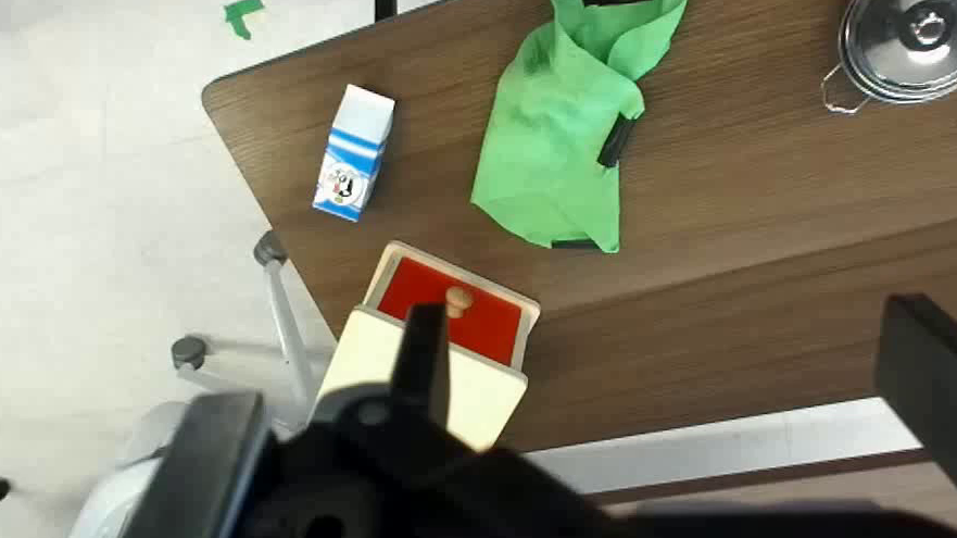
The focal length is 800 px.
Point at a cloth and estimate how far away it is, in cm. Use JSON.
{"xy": [544, 187], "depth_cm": 65.1}
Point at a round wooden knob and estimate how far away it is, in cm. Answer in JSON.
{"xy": [462, 296], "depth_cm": 67.3}
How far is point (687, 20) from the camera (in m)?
0.571
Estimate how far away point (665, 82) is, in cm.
59.7
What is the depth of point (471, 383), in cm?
62.8
